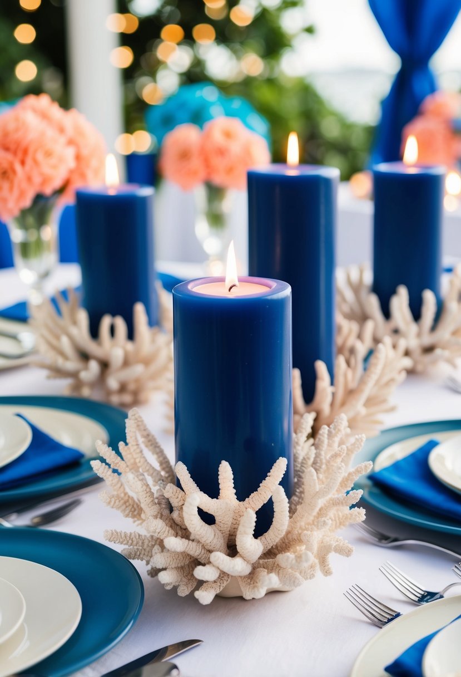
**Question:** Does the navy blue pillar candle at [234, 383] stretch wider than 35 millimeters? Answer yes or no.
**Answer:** Yes.

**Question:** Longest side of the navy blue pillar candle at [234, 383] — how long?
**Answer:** About 167 millimeters.

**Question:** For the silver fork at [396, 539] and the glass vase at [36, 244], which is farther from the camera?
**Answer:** The glass vase.

